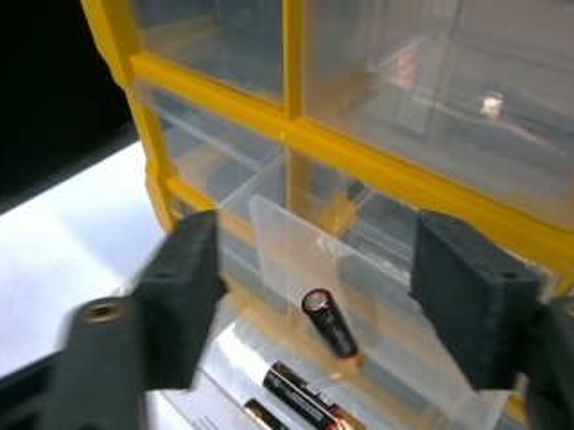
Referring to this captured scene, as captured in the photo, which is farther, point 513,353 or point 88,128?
point 88,128

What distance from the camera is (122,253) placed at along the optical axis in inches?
15.87

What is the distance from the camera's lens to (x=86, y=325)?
6.2 centimetres

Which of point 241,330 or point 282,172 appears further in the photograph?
point 241,330

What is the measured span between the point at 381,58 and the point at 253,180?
0.236 ft

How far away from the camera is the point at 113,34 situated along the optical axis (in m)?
0.221

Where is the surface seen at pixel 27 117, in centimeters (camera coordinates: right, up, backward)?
(-70.8, 26.7, -105.2)

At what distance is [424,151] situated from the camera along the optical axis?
145 millimetres

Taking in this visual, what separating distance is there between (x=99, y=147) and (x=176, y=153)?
1155mm

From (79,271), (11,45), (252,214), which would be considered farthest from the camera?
(11,45)

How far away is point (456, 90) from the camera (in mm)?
125

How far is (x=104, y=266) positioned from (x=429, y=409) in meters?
0.319

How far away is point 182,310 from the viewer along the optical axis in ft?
0.236

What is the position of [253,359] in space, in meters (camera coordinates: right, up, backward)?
(-0.027, -0.118, -0.319)

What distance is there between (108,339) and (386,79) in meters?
0.122

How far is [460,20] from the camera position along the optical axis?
0.113 metres

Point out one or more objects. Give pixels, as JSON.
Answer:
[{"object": "battery", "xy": [330, 325]}]

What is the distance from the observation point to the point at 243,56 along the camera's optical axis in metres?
0.180
